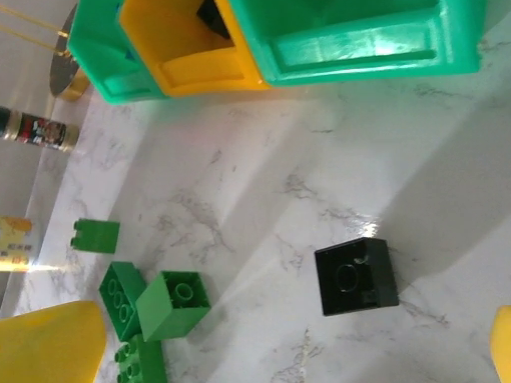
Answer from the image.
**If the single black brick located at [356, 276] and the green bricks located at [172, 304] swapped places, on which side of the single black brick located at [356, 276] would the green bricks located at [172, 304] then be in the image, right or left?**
Right

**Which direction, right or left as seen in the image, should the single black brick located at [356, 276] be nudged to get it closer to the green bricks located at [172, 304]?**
Left

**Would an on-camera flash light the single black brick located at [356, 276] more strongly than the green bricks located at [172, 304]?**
Yes

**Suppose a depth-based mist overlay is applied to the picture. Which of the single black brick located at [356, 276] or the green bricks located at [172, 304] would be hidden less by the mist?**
The single black brick

